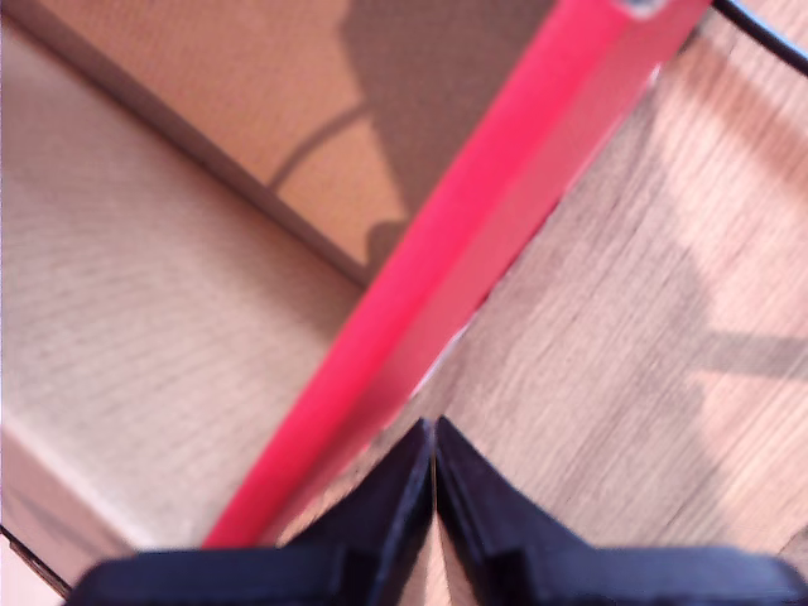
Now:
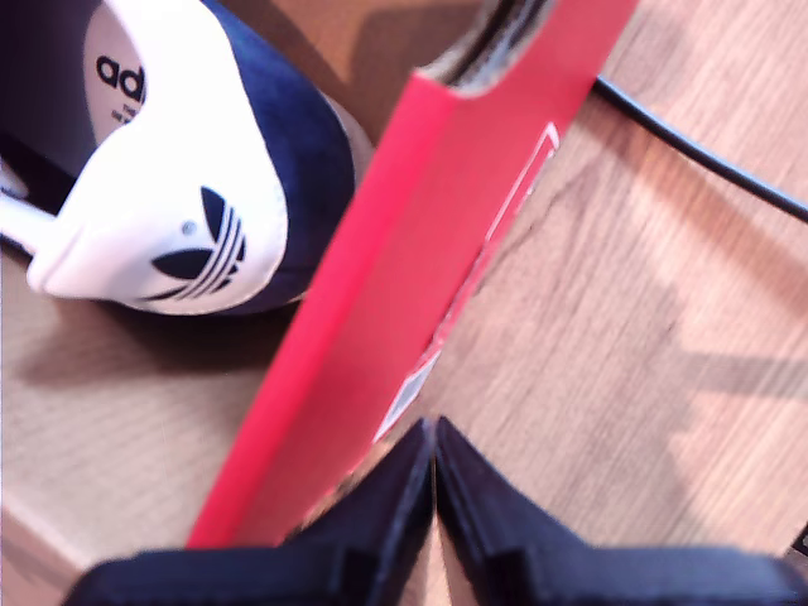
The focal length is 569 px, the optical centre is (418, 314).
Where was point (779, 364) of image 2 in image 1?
out of view
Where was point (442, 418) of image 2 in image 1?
on the gripper
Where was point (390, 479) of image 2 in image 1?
on the gripper
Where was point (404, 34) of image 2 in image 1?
out of view
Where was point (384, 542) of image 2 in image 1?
on the gripper
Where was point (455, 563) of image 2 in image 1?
on the gripper
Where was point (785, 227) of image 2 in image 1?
out of view
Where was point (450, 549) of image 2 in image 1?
on the gripper
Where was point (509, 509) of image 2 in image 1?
on the gripper
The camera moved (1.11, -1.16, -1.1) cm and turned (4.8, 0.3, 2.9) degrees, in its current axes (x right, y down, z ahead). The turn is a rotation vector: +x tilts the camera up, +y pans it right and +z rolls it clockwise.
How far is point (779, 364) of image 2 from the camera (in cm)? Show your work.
Same point in image 1: out of view, so can't triangulate
Depth ≈ 15.7 cm
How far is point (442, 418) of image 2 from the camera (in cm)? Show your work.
Same point in image 1: it moves with the camera, so can't triangulate
Depth ≈ 13.0 cm
